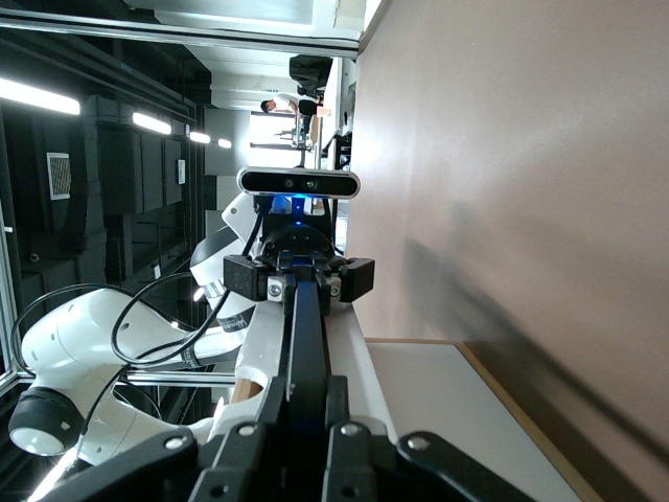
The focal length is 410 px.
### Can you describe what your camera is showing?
A sideways view of an indoor workspace with a black gripper in front, a robot arm with a camera mounted on it, a large plain surface on the right, and a person in the background.

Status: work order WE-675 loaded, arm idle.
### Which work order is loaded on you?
WE-675

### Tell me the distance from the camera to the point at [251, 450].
10.7 centimeters

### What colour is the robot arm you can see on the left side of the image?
White, with some dark parts

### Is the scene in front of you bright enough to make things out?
Yes, it is lit well enough to see clearly, though the ceiling area is dark around the bright lights.

